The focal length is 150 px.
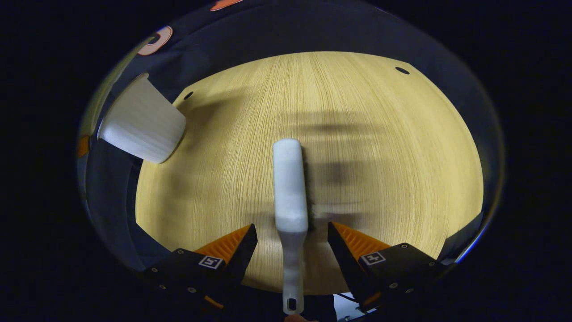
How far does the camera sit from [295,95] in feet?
0.756

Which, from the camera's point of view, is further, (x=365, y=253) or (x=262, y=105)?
(x=262, y=105)

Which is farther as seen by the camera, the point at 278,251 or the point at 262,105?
the point at 262,105

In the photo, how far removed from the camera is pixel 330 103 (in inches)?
8.27

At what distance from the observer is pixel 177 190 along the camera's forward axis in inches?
8.37

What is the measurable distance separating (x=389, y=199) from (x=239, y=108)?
30.1cm

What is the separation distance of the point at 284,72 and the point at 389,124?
10.05 inches

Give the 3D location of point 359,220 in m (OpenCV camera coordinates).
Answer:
(0.087, 0.076, 0.144)

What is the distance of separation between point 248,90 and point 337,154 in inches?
9.48

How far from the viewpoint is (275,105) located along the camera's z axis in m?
0.229

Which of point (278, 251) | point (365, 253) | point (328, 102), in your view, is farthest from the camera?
point (328, 102)

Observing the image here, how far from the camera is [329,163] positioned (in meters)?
0.176

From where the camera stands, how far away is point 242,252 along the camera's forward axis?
0.300ft

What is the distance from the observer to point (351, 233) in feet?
0.338

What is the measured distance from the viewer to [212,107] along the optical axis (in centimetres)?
27.1

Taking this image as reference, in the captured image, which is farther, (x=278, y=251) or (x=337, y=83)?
(x=337, y=83)

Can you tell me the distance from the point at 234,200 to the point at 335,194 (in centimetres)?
13.4

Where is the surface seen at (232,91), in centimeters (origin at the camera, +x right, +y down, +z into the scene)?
(-13.0, -19.7, 28.0)

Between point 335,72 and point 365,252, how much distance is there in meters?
0.346

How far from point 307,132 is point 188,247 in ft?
0.993

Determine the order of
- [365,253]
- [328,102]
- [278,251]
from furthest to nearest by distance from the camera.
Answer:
[328,102] > [278,251] > [365,253]

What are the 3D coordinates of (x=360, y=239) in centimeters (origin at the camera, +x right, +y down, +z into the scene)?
(6.0, 6.9, 9.0)

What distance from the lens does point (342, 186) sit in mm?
163
